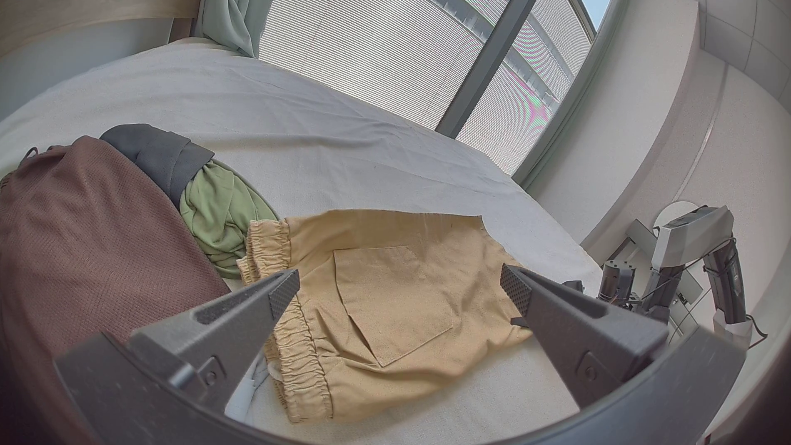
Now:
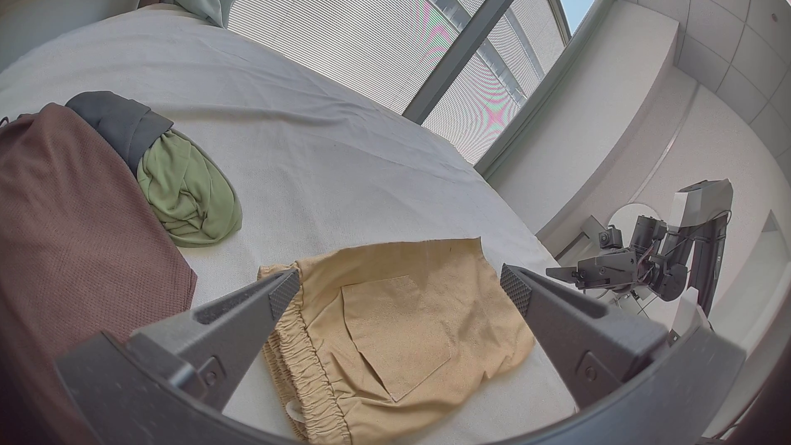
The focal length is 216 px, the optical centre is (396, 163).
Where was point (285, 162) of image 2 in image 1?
[327, 187]
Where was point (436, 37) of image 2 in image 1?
[461, 49]
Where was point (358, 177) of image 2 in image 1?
[400, 198]
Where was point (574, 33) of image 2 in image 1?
[598, 28]
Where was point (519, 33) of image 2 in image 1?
[542, 35]
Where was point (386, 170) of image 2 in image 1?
[427, 189]
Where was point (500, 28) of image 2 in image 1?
[523, 33]
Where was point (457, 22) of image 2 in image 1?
[478, 32]
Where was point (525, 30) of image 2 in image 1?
[548, 32]
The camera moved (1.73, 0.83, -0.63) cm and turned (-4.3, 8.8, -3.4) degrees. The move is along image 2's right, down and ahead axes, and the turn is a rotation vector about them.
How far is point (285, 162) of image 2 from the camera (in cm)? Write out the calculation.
Same point in image 1: (327, 187)
Lens distortion: small
Without the rotation = (327, 187) rotated by (4.3, -8.8, 3.4) degrees = (288, 166)
Parallax in y = 166 - 162 = 4 px, too small to triangulate
Estimated depth ≈ 34.3 cm
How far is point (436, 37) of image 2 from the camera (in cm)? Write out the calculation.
Same point in image 1: (461, 49)
Lens distortion: too large to triangulate
Estimated depth ≈ 127.3 cm
